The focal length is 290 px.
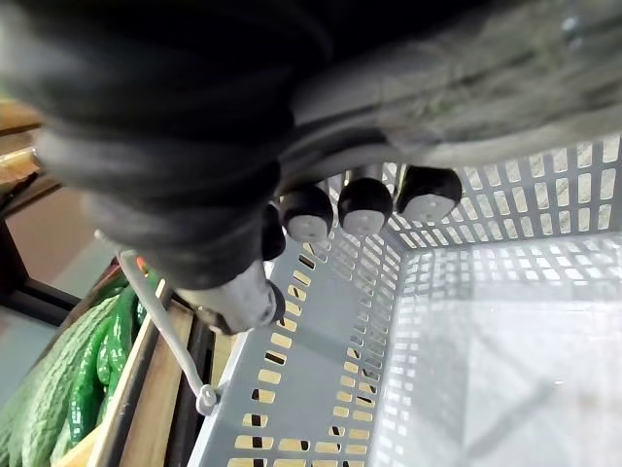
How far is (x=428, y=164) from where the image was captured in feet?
0.260

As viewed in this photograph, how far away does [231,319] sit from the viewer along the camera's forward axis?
0.096 metres

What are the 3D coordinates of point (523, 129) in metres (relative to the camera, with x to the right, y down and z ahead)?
(0.048, -0.025, 0.063)

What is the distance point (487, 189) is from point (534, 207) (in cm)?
3.9

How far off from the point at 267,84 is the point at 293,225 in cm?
5.5

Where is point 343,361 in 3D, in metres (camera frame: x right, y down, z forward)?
(0.036, 0.100, 0.253)

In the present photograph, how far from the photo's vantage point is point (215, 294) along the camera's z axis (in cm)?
8.3

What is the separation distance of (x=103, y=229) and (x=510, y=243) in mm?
322

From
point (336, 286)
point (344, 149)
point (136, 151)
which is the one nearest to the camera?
point (136, 151)

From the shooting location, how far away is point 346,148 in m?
0.079

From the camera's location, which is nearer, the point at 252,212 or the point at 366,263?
the point at 252,212

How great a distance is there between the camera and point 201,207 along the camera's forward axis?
0.201 feet

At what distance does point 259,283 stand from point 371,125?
0.183ft

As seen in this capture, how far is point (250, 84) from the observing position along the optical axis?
0.052 metres

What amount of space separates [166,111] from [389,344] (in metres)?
0.307

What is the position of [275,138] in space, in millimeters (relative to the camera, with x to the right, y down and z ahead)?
(-5, -23, 63)

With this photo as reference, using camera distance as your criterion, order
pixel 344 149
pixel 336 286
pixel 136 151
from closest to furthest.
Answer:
pixel 136 151
pixel 344 149
pixel 336 286

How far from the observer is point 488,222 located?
271 millimetres

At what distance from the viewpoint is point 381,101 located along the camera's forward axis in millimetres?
63

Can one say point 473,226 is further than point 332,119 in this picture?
Yes

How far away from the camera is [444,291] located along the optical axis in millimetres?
302

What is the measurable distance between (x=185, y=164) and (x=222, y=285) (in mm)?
37

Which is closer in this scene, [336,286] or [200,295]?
[200,295]
